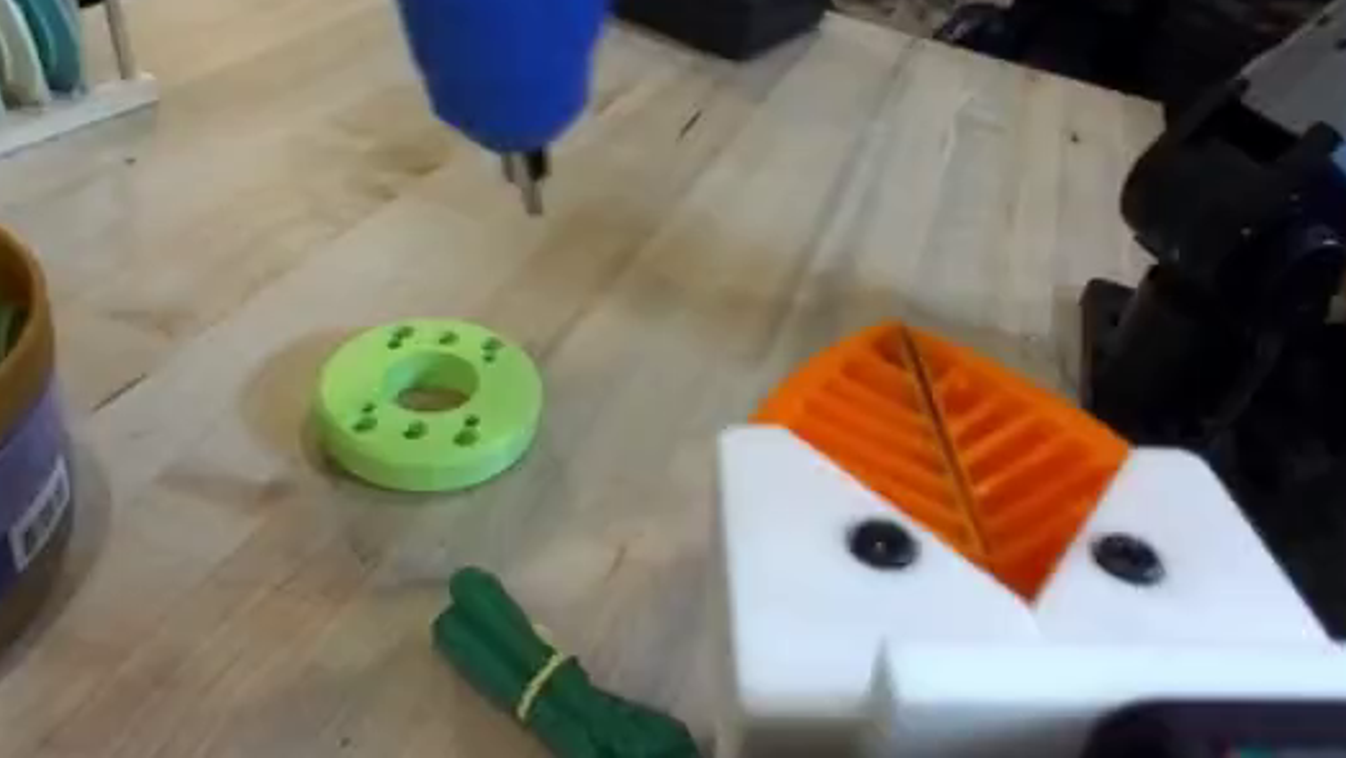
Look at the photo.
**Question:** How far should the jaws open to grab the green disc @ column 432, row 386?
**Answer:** 8.7 centimeters

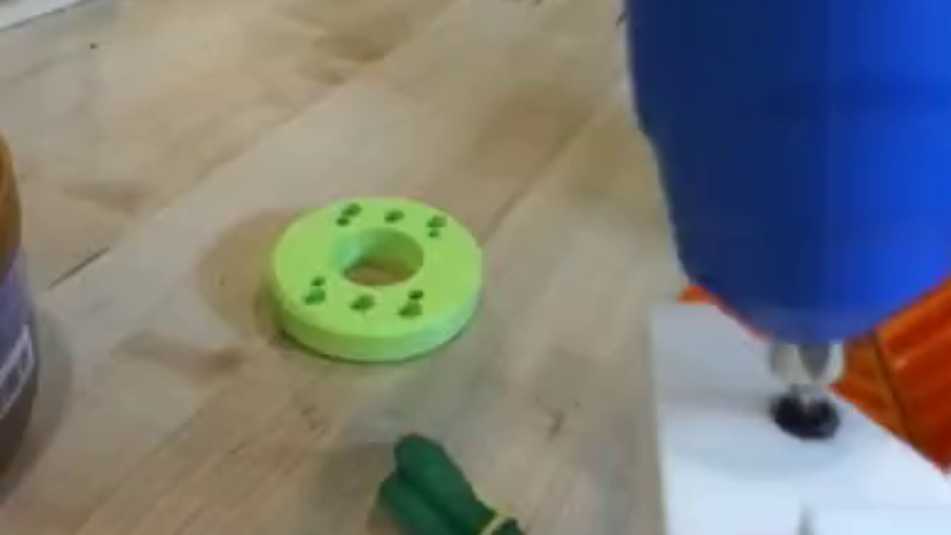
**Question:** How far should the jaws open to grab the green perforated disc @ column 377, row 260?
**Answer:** 8.6 centimeters

